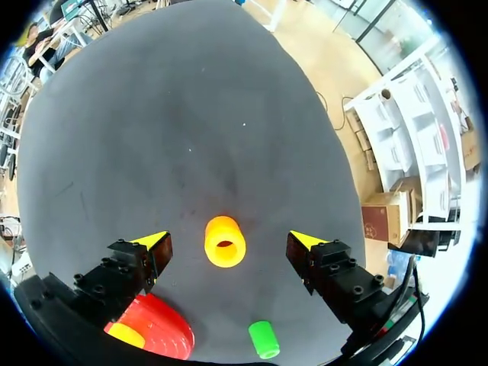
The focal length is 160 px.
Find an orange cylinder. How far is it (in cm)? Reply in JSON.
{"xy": [224, 238], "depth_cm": 9.9}
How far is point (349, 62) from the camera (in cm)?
120.1
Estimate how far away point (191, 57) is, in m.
0.158
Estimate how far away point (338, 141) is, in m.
0.164
